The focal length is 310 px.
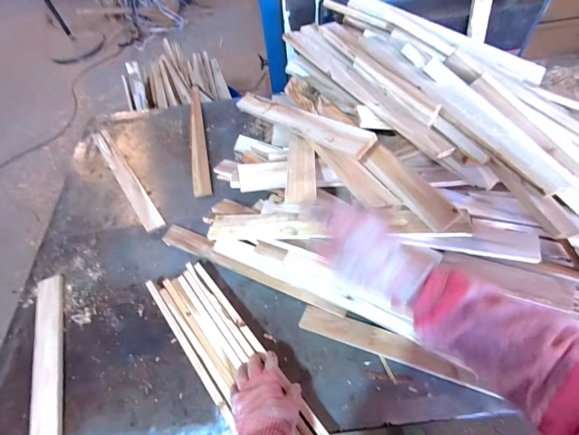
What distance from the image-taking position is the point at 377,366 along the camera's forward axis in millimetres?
609

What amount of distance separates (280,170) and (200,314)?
0.341 metres

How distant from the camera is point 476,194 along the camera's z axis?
0.613 meters

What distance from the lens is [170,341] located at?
2.207 ft

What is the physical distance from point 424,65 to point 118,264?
0.827 metres

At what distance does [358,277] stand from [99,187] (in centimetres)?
88.4

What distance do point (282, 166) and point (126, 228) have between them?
1.697 ft

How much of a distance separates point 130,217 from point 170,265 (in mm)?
210

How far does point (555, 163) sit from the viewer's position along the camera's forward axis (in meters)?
0.603

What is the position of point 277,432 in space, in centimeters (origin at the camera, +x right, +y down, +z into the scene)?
(-1.7, 30.8, 44.9)

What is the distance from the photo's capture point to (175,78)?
140.9 cm

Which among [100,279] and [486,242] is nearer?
[486,242]

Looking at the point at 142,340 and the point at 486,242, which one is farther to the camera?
the point at 142,340

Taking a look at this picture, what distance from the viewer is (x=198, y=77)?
146.2 centimetres

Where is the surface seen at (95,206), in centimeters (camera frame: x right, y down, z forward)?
(-55.5, -3.1, 89.8)

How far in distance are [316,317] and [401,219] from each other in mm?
272

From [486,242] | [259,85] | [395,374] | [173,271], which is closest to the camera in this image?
[486,242]

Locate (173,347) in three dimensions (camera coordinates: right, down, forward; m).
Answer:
(-0.246, 0.277, 0.668)

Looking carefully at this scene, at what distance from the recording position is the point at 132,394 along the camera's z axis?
0.620 meters

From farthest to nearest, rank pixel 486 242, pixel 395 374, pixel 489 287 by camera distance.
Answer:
pixel 395 374, pixel 486 242, pixel 489 287

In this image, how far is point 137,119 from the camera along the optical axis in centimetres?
115.6

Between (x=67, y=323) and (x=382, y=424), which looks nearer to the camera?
(x=382, y=424)

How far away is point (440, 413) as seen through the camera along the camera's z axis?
55.5 centimetres
